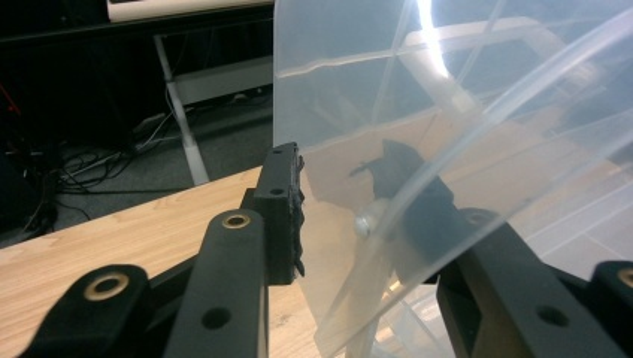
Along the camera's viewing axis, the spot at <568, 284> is 6.4 cm out.
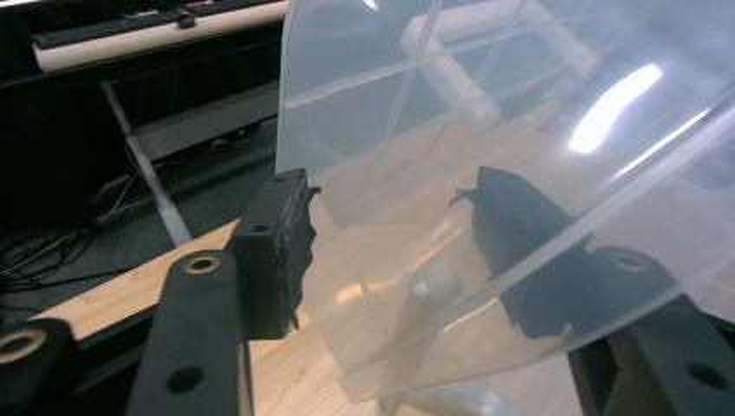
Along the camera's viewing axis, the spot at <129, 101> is 154.4 cm out.
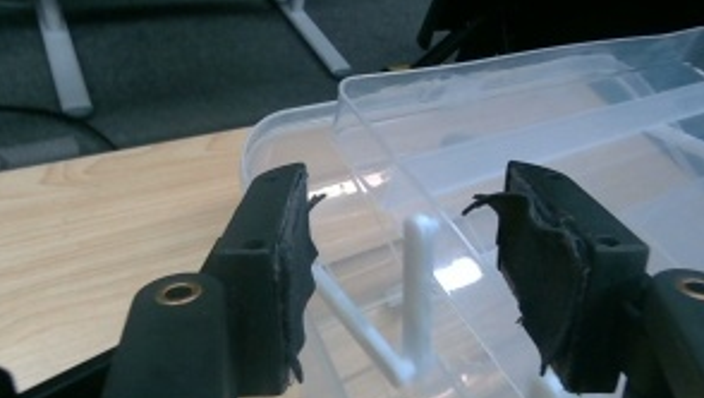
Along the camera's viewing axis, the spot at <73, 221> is 35.8 cm out.
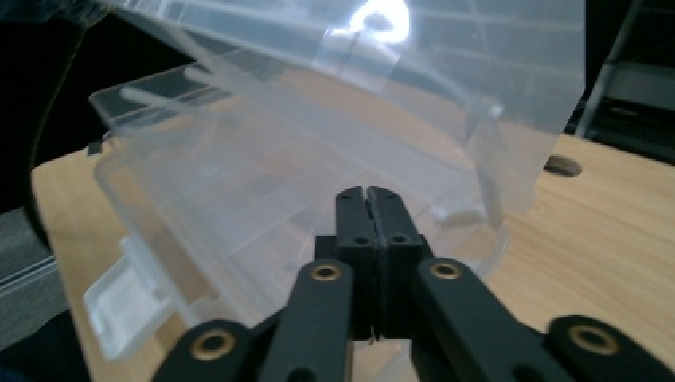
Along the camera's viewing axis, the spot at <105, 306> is 23.8 cm out.
